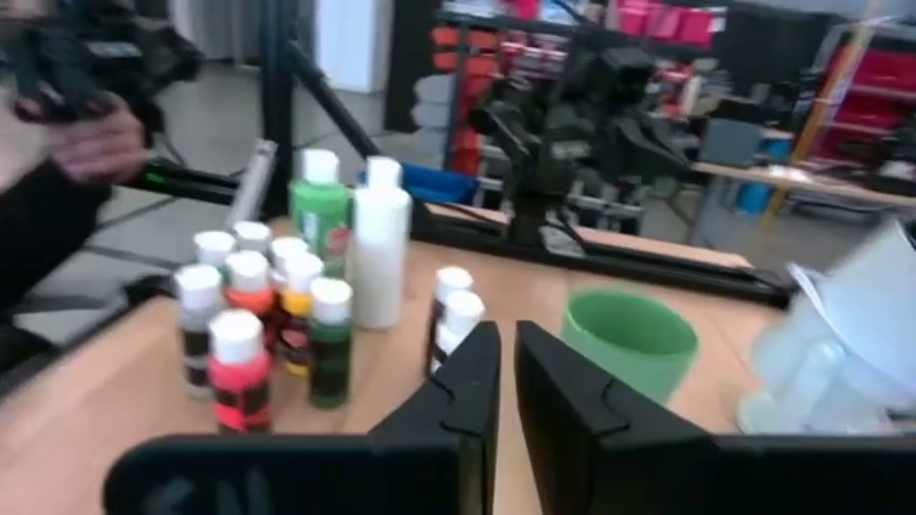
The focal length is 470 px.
Can you tell me whether the white cap at <236, 328> or the larger white bottle at <382, 200> is smaller in real life?
1. the larger white bottle 2. the white cap

2

Compared with the white cap at <236, 328>, is the larger white bottle at <382, 200> closer to the camera or farther from it?
1. closer 2. farther

2

To place the red paint bottle at <239, 359> at the larger white bottle at <382, 200>, would a person move it down or up in the picture?
1. up 2. down

1

